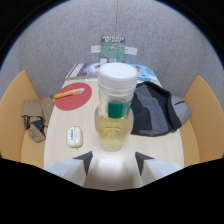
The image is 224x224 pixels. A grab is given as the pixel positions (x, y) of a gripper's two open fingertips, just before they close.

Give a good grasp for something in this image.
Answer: [[64, 138], [86, 136]]

